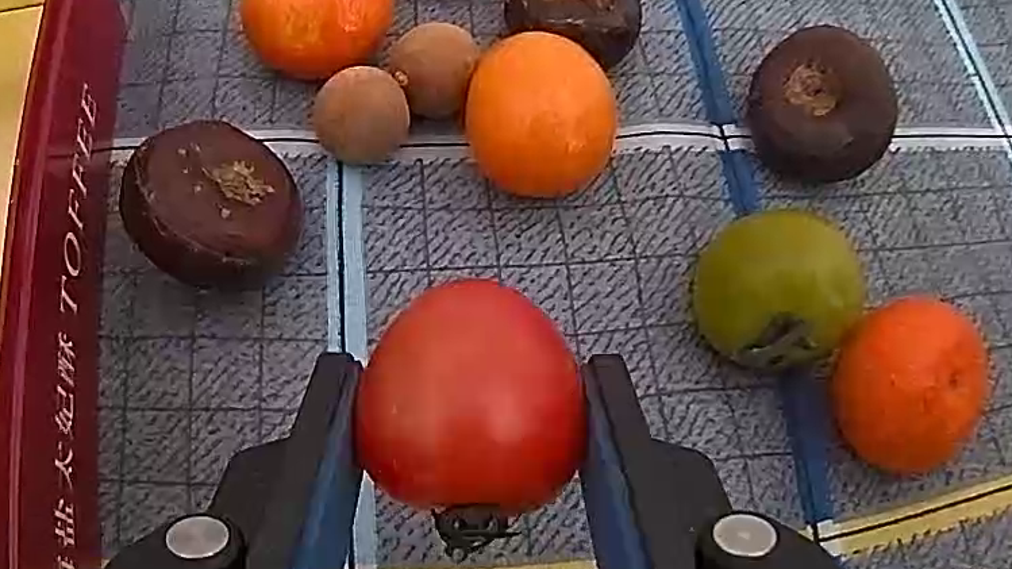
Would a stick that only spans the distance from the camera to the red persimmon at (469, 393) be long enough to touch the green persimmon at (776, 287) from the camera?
no
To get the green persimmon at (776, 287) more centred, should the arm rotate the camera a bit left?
no
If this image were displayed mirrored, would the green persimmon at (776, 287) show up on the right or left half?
left
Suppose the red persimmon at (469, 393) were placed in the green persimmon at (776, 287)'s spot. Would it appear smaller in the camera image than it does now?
yes
